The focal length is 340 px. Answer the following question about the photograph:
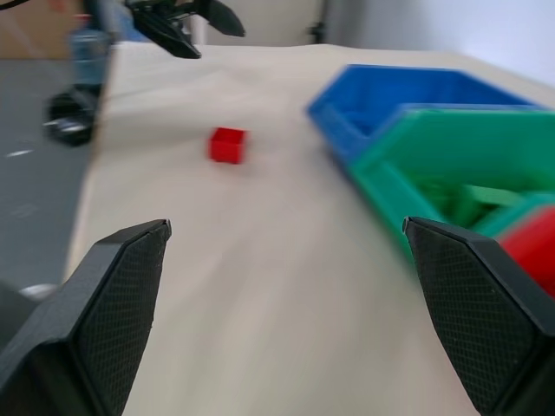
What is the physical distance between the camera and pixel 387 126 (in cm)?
26.0

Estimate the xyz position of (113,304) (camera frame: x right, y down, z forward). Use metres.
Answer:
(-0.030, 0.019, 0.065)

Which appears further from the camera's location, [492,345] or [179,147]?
[179,147]

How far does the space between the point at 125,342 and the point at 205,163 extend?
253 millimetres

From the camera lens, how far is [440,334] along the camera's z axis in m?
0.083

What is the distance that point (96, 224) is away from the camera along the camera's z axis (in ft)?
0.764

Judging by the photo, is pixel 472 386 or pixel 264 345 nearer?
pixel 472 386

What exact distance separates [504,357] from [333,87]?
320 millimetres

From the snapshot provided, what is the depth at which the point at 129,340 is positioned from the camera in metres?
0.072

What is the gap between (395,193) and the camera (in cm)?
23.1

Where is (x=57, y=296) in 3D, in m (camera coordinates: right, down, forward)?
(-0.038, 0.016, 0.060)

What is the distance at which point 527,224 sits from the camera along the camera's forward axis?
16.3 centimetres

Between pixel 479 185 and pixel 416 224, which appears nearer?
pixel 416 224

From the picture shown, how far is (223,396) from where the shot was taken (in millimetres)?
153

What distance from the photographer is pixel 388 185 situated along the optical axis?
0.237 m

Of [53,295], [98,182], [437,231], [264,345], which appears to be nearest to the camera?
[53,295]

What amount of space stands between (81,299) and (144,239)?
2.3 centimetres

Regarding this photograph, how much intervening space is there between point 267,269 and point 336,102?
21.3 centimetres

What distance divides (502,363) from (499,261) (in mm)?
19

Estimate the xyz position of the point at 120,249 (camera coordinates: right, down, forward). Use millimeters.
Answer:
(-32, 9, 72)

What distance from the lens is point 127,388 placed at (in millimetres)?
71

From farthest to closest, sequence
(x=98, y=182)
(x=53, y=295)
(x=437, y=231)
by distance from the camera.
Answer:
(x=98, y=182)
(x=437, y=231)
(x=53, y=295)

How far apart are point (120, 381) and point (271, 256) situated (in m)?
0.161
